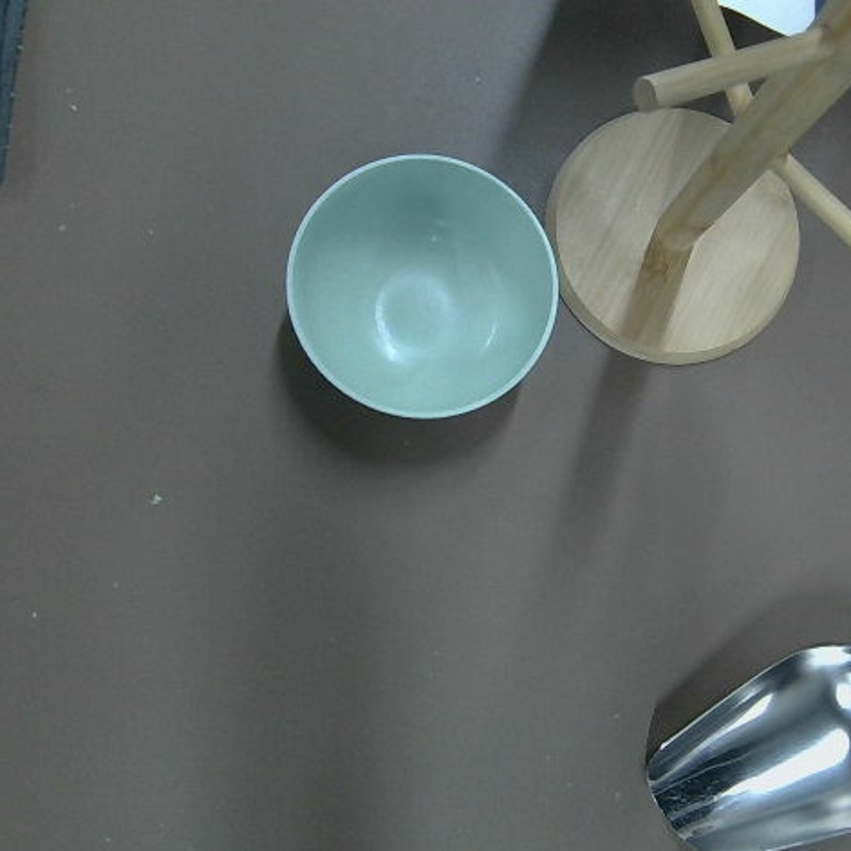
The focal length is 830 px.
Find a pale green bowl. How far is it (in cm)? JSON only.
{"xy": [420, 289], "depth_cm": 46.2}
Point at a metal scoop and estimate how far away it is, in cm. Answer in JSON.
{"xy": [797, 748], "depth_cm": 45.2}
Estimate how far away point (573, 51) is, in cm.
49.6
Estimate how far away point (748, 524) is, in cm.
47.9
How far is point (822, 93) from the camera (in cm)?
29.6
